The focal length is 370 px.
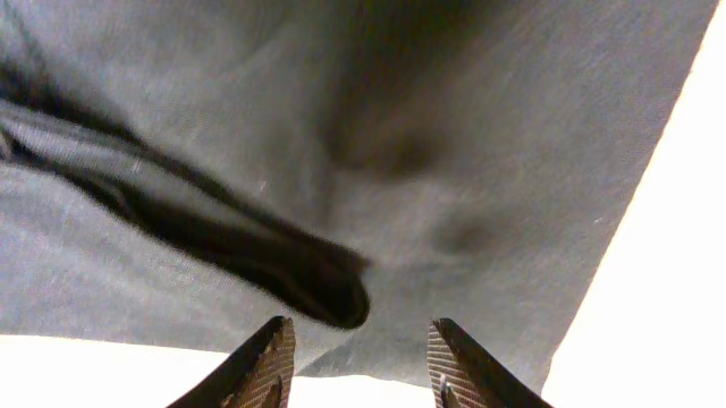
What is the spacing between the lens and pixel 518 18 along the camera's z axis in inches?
3.96

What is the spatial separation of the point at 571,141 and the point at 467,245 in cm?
5.0

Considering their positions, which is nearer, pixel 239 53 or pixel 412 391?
pixel 239 53

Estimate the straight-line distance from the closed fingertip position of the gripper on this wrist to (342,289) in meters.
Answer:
0.06

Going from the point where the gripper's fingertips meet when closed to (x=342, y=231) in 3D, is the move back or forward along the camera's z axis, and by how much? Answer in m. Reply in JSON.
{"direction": "forward", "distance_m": 0.043}

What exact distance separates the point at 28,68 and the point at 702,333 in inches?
10.87

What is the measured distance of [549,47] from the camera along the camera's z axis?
0.10 metres

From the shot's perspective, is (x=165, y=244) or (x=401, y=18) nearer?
(x=401, y=18)

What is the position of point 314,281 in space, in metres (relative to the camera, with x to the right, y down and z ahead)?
(-0.018, 0.032, 0.149)

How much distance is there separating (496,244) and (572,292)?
0.04 m

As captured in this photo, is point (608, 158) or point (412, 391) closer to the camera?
point (608, 158)

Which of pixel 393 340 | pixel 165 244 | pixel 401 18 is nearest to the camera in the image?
pixel 401 18

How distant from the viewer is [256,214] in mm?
137

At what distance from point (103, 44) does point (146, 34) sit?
0.050ft

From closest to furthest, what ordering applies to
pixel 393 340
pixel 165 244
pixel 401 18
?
pixel 401 18, pixel 165 244, pixel 393 340

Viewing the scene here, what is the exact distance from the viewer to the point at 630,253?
0.462 ft

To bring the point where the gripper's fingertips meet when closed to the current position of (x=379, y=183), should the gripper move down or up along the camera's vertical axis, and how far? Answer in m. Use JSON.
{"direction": "up", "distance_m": 0.042}

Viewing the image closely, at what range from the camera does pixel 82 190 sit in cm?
13.5

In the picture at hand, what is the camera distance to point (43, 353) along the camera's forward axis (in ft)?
0.65

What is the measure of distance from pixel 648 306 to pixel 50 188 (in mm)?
242

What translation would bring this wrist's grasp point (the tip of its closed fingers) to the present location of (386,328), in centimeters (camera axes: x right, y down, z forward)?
(1.2, 2.0, 6.6)

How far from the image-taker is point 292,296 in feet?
0.49

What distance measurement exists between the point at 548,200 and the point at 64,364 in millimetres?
259

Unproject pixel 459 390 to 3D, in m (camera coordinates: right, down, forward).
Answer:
(0.020, 0.037, 0.072)

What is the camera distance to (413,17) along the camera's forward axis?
10.1cm

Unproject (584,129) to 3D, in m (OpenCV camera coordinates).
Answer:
(0.072, -0.023, 0.117)

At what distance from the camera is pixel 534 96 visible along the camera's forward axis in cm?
11.2
